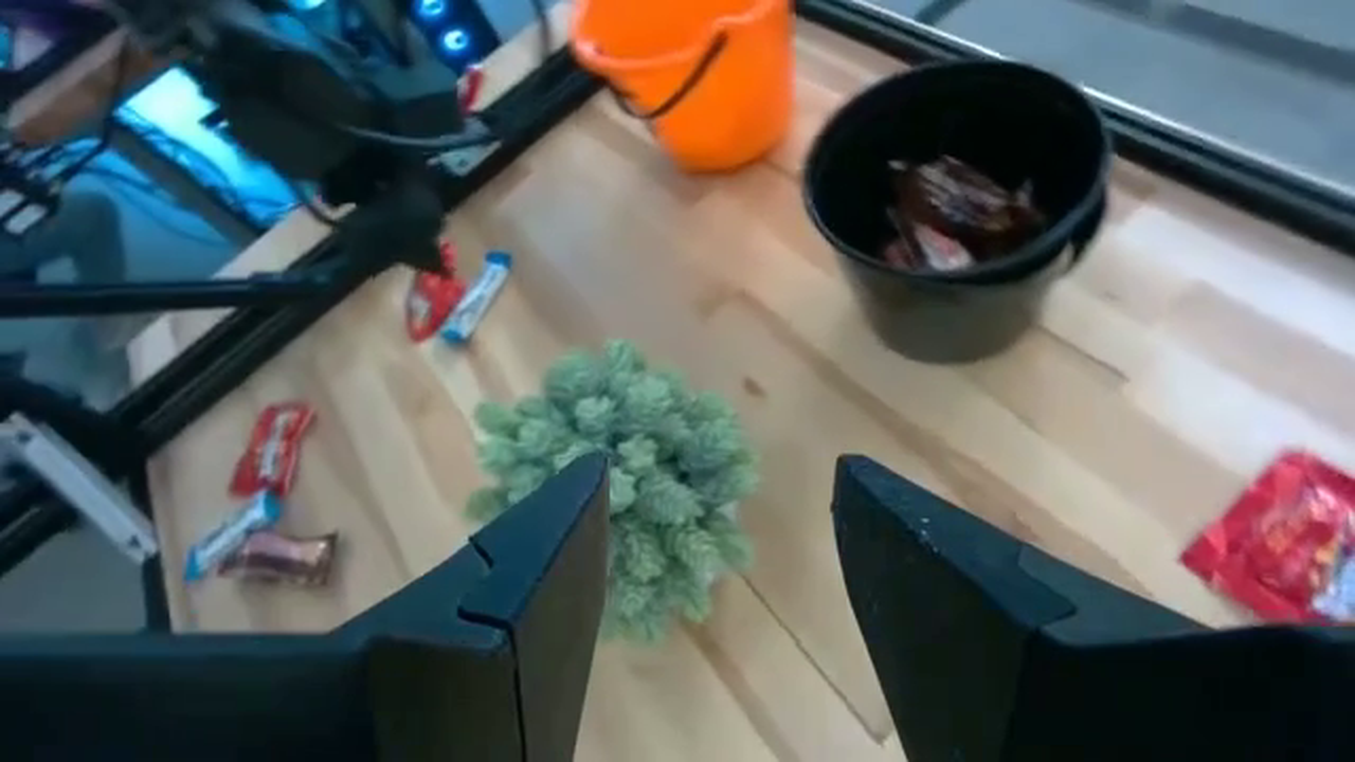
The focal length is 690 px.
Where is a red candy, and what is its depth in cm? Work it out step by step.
Location: (265, 468)
Edge pixels: (259, 489), (287, 403)
Apparent size = sqrt((287 - 259)^2 + (489 - 403)^2) = 90 px
Actual size: about 7.5 cm
Distance from the camera = focal length * actual size / apparent size = 690 * 7.5 / 90 = 57.5 cm
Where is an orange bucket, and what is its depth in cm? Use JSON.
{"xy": [693, 62], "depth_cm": 43.0}
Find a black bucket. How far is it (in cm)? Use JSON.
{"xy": [985, 113], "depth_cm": 38.5}
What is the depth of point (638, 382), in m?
0.337
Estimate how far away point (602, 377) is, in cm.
34.7
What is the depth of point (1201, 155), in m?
0.407
